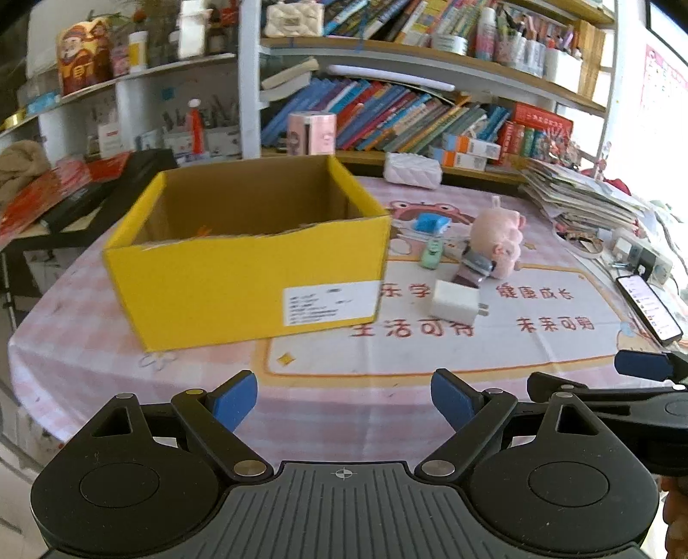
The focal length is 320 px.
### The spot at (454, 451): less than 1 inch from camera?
No.

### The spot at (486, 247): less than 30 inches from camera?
Yes.

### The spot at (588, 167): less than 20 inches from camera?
No.

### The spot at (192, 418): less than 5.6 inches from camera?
Yes.

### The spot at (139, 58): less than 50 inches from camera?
Yes.

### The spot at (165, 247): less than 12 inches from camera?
Yes.

